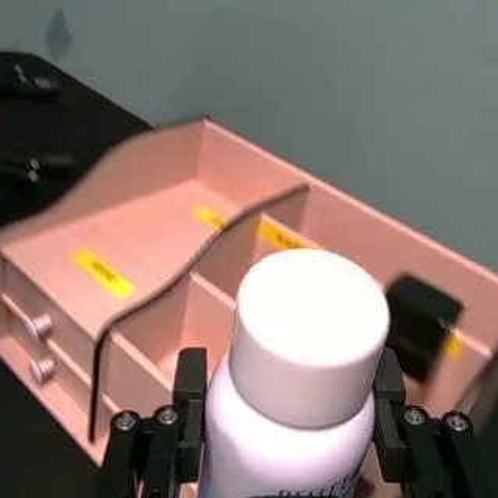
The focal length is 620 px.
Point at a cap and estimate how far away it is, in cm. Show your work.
Location: (313, 319)
Endpoints: (298, 425), (320, 250)
Size in the image = √((320 - 298)² + (425 - 250)²) = 176 px
True size ≈ 4.0 cm
Distance = focal length · true size / size in the image = 620 · 4.0 / 176 = 14.1 cm
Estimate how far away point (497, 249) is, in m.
0.523
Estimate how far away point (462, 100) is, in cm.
51.1
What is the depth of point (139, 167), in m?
0.450
